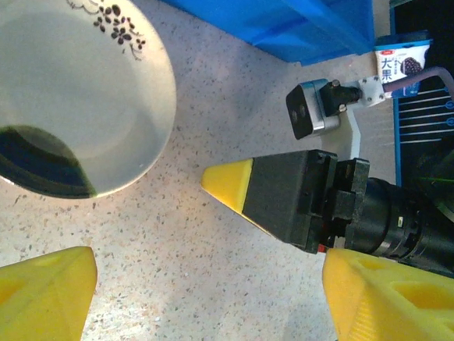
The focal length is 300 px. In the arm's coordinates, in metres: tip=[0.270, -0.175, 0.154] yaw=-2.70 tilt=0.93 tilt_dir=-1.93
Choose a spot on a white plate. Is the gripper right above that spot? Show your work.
White plate: at (65, 79)
Going straight down, the gripper lands at: (57, 225)
Gap right in the picture ≈ -0.003 m
Gap up in the picture ≈ 0.097 m
Picture right, in the arm's axes = (cos(yaw), sin(yaw)) = (cos(-2.70), sin(-2.70)) = (-0.904, -0.427)
Picture up, in the arm's axes = (-sin(yaw), cos(yaw)) = (0.427, -0.904)
Move = gap right · picture right + gap up · picture up = -0.003 · (-0.904, -0.427) + 0.097 · (0.427, -0.904) = (0.044, -0.086) m
New position = tip + move = (0.270, -0.175) + (0.044, -0.086) = (0.314, -0.261) m
Length of the move = √(0.044² + (-0.086)²) = 0.097 m
Lined up (within 0.02 m)? 0.097 ≥ 0.02, so no
